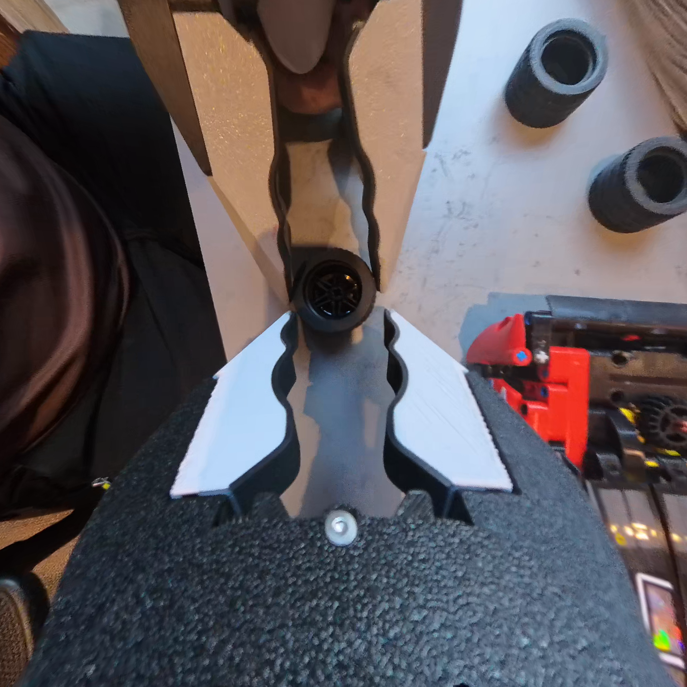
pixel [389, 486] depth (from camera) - 6.4 in.
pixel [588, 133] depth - 6.8 in.
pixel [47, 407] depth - 8.6 in.
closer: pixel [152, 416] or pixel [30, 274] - Pixel [30, 274].
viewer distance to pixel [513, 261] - 6.7 in.
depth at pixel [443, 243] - 6.7 in.
